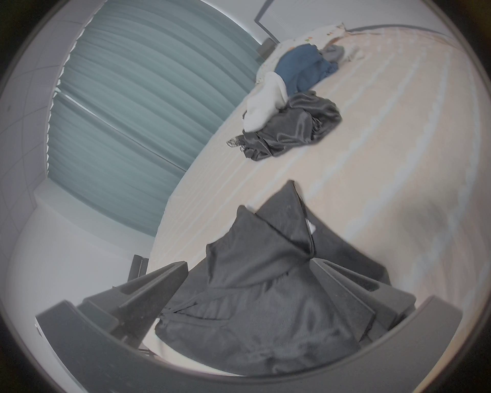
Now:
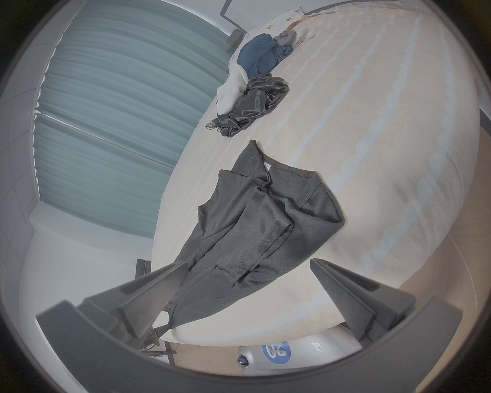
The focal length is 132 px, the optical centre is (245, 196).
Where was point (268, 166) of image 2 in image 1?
[312, 227]
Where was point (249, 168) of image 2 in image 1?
[283, 219]
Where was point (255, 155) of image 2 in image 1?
[294, 206]
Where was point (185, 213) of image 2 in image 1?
[190, 234]
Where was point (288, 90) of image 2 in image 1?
[341, 120]
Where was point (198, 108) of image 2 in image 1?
[219, 114]
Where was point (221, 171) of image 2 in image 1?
[241, 208]
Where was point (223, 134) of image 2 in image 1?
[247, 155]
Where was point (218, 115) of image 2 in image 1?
[244, 132]
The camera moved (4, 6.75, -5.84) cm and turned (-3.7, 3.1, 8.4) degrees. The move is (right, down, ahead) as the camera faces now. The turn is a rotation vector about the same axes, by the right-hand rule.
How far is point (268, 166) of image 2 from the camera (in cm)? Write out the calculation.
Same point in image 1: (312, 227)
Lens distortion: too large to triangulate
Depth by eye ≈ 21.6 cm
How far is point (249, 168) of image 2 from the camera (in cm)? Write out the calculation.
Same point in image 1: (283, 219)
Lens distortion: small
Corrected for the turn = (283, 219) rotated by (3.7, -3.1, -8.4) degrees = (277, 205)
Shift in y = 205 - 168 = 37 px
Pixels from centre = 205 - 196 = 9 px
Depth = (focal length * move down - pixels from centre * move ahead) / shift = (132 * 6.75 - 9 * (-5.84)) / 37 = (891 - (-52.56)) / 37 = 943.56 / 37 = 25.5 cm
